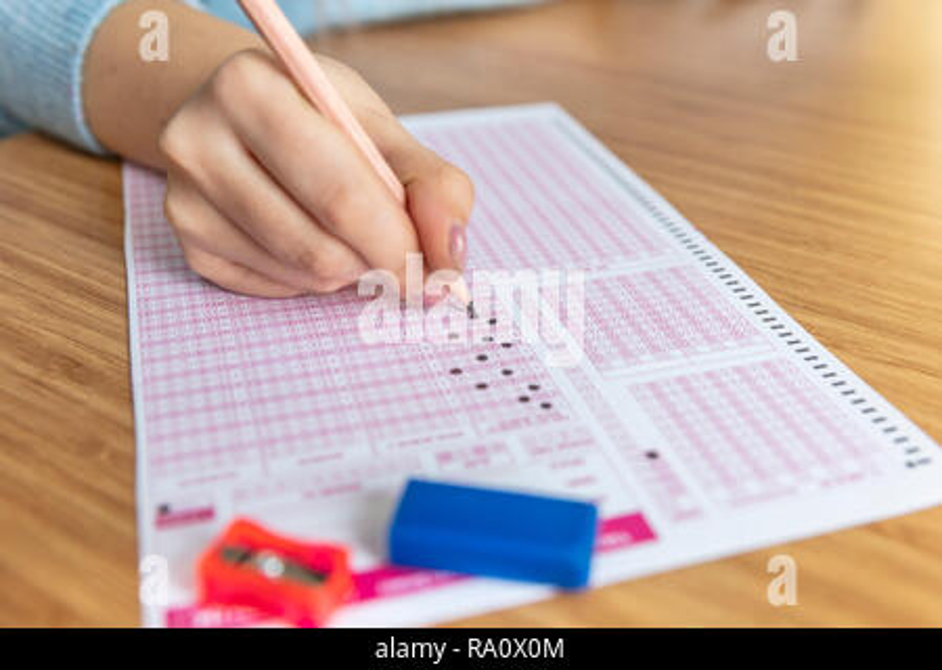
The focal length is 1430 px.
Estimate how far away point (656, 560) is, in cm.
32.7
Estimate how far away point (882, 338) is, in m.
0.405
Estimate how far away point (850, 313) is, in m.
0.418
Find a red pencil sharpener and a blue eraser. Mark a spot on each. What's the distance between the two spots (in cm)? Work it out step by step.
Red pencil sharpener: at (275, 574), depth ≈ 31.3 cm
Blue eraser: at (495, 532), depth ≈ 32.1 cm
Difference in the image plane ≈ 4.9 cm
Depth difference = 32.1 − 31.3 = 0.8 cm
Total distance = √(difference in the image plane² + depth difference²) = √(4.9² + 0.8²) = 5.0 cm
